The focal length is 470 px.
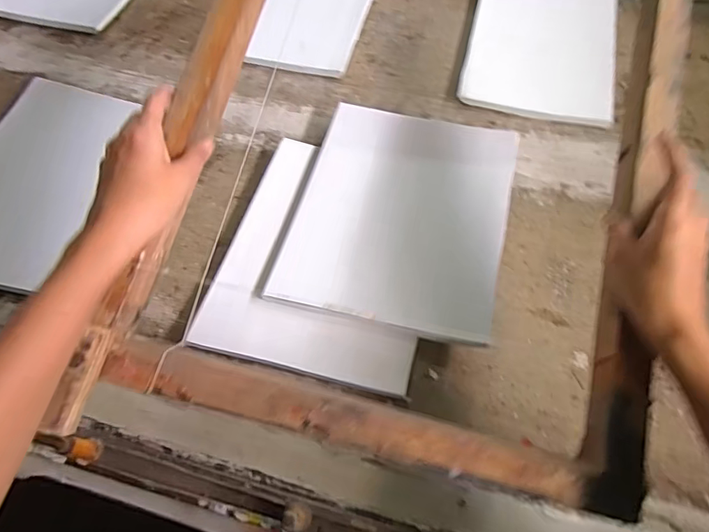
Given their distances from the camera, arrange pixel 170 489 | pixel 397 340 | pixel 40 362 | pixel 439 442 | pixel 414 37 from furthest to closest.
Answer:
1. pixel 414 37
2. pixel 397 340
3. pixel 170 489
4. pixel 439 442
5. pixel 40 362

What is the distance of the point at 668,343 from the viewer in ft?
0.964

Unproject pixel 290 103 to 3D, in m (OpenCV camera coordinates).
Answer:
(-0.085, -0.224, 0.627)

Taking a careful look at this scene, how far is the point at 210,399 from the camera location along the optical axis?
337mm

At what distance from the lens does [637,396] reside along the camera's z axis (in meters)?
0.327

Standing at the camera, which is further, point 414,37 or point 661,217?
point 414,37

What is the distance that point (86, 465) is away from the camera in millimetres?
426

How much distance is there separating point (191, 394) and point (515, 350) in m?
0.300

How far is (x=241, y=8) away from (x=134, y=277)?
0.236m

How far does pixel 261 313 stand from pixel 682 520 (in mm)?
409

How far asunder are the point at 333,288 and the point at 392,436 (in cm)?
19.7

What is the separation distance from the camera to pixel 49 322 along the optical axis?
0.287 metres

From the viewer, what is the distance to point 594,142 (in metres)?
0.558

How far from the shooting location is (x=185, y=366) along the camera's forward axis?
1.121ft

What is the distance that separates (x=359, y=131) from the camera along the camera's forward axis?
55.1cm

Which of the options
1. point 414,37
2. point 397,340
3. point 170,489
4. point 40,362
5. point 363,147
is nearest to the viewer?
point 40,362

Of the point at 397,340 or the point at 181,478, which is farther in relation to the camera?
the point at 397,340

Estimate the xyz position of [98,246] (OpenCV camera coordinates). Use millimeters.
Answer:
(-157, -15, 303)

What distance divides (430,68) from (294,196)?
0.287 m

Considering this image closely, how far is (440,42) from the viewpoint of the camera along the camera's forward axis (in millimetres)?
657

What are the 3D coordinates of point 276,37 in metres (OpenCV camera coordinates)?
(-0.108, -0.323, 0.635)

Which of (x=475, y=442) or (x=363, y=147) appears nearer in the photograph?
(x=475, y=442)

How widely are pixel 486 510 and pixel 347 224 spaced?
29.4 centimetres
